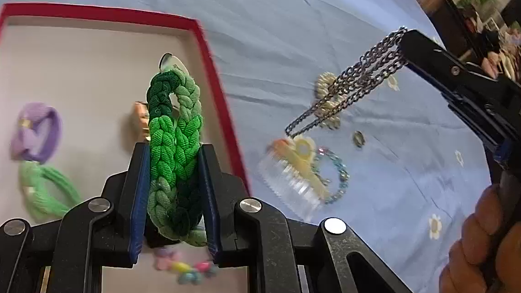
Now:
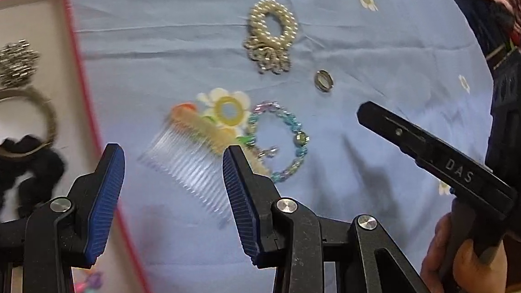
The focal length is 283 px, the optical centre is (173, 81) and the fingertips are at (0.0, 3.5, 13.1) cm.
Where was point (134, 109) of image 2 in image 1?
[247, 138]
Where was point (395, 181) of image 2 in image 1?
[397, 220]
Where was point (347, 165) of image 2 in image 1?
[367, 202]
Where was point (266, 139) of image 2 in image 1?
[324, 172]
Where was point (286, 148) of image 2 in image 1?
[335, 180]
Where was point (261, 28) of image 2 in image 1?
[324, 94]
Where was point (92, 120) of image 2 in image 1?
[235, 142]
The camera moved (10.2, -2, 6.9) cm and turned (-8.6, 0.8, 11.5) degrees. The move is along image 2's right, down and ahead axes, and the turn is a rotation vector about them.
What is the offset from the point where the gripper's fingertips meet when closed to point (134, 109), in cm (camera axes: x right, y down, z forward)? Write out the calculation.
Same point in image 1: (247, 138)
Lens distortion: small
With the camera's turn undone = (247, 138) rotated by (8.6, -0.8, -11.5) degrees = (247, 80)
Shift in x = 247 - 134 = 113 px
Pixels from centre = 247 - 173 = 74 px
Depth = (focal length * move right - pixels from centre * move ahead) / shift = (283 * 10.2 - 74 * 6.9) / 113 = (2886.6 - 510.6) / 113 = 2376 / 113 = 21.0 cm
Right of the camera = (x - centre x) * depth / focal length = (134 - 173) * 21.0 / 283 = -2.9 cm
Down from the camera = (y - centre y) * depth / focal length = (109 - 81) * 21.0 / 283 = 2.1 cm
From the fingertips = (right, down, depth) - fingertips = (-2.9, 2.1, 21.0) - (0.0, 3.5, 13.1) = (-2.9, -1.4, 7.9) cm
Would closing now pinch that exact spot? no
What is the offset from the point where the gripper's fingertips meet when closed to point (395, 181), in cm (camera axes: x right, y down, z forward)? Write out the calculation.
Same point in image 1: (397, 220)
Lens distortion: too large to triangulate
Estimated depth ≈ 21.5 cm
Right of the camera ≈ 23.4 cm
Down from the camera ≈ 10.5 cm
From the fingertips = (right, down, depth) - fingertips = (23.4, 10.5, 21.5) - (0.0, 3.5, 13.1) = (23.4, 7.0, 8.4) cm
Would closing now pinch that exact spot? no
